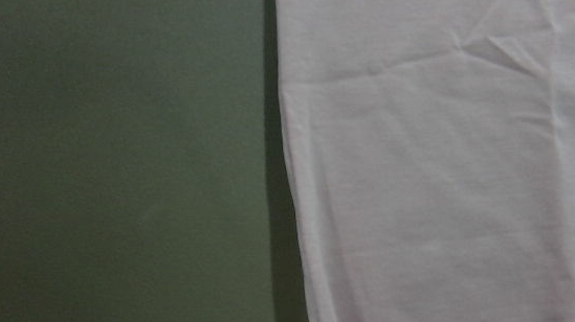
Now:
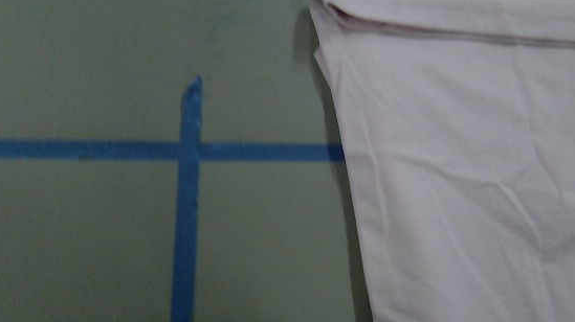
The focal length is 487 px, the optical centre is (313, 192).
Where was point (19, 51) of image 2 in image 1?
out of view
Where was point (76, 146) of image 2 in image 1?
out of view
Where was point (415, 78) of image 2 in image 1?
out of view
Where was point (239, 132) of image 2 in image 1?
out of view
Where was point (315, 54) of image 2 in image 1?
out of view
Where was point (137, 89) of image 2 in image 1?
out of view
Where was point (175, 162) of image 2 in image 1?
out of view
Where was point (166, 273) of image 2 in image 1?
out of view
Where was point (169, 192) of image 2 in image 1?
out of view
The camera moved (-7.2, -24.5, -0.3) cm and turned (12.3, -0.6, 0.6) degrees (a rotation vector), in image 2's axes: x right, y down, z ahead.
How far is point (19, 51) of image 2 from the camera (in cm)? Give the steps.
In image 1: out of view, so can't triangulate
Estimated depth ≈ 23.9 cm
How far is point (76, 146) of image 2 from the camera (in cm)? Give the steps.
In image 1: out of view, so can't triangulate
Estimated depth ≈ 23.0 cm
